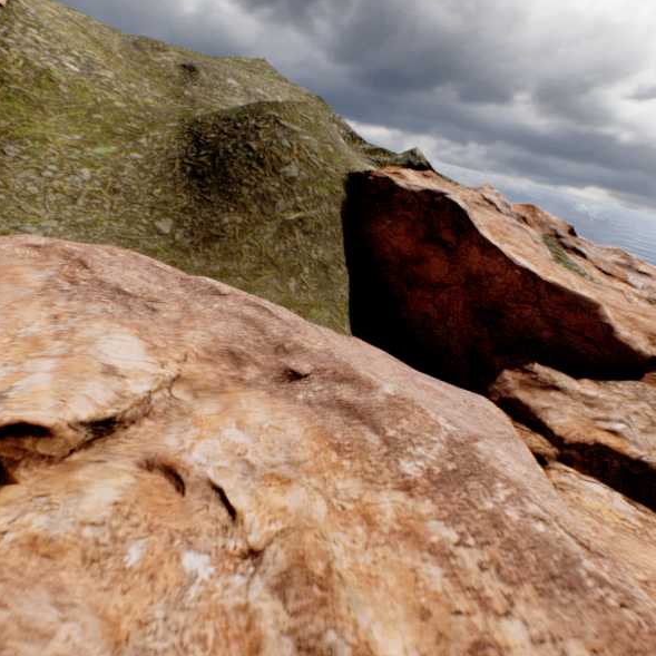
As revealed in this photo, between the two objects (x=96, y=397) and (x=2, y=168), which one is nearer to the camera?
(x=96, y=397)

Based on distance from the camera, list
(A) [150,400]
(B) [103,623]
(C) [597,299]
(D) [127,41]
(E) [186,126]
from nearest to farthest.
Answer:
(B) [103,623], (A) [150,400], (C) [597,299], (E) [186,126], (D) [127,41]

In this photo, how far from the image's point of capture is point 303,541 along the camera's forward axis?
1055 cm

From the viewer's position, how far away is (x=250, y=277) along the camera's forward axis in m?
23.1

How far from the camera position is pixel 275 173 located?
91.8 feet

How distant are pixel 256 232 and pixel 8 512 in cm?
1986

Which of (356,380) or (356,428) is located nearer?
(356,428)

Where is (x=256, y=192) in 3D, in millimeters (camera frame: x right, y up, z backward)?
(-5433, 10326, -26547)

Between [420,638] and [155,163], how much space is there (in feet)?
107

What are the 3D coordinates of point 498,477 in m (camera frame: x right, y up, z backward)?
(5.85, -5.12, -12.62)

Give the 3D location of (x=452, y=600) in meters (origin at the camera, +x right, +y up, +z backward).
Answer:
(3.30, -7.24, -9.79)

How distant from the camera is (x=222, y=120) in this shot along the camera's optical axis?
31.0m

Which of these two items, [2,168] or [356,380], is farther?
[2,168]

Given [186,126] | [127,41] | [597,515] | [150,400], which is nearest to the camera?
[150,400]

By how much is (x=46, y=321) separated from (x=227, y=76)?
56078 mm

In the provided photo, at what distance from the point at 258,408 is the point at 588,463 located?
1713cm

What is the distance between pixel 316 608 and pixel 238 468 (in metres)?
4.64

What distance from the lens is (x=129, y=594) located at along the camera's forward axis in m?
9.07

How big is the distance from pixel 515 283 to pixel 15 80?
4406cm

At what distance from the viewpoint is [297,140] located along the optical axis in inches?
1177

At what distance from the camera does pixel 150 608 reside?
29.3ft

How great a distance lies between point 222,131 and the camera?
30.0 metres

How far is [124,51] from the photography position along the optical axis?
1983 inches
